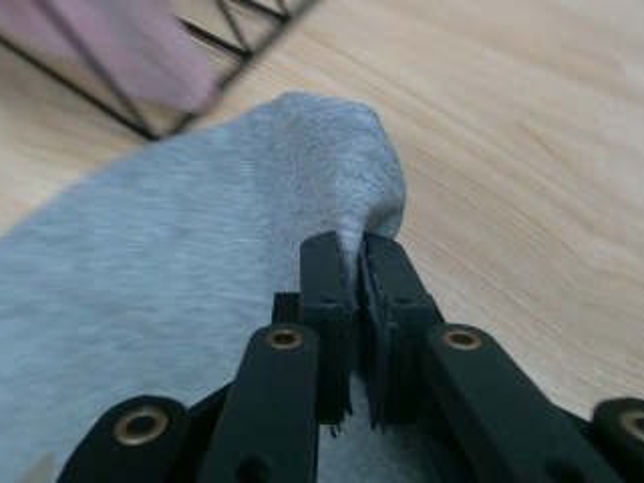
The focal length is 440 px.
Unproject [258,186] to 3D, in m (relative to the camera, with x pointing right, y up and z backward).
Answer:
(-0.026, 0.023, -0.179)

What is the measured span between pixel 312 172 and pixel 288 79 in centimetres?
9.5

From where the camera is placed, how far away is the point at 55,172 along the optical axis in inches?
7.57

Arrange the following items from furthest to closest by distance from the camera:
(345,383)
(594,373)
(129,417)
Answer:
(594,373) > (345,383) > (129,417)

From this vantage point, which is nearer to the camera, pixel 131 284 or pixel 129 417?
pixel 129 417

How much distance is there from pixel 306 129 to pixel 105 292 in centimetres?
9.7

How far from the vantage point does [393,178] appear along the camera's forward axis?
13.2 centimetres

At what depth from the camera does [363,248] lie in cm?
10.8

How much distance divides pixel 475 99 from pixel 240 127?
10.8cm

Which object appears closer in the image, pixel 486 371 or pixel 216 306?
pixel 486 371

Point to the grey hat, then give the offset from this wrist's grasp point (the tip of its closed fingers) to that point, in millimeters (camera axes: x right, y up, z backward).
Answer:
(188, 272), offset (-58, -6, -55)

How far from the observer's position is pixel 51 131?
0.662 ft

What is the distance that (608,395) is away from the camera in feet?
0.488

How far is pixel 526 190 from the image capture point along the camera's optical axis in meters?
0.182

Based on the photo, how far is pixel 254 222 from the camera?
6.85 inches

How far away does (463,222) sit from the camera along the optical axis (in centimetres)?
17.7

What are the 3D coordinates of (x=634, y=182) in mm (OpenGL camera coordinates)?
(129, 25, -182)

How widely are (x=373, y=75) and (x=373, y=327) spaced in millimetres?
159
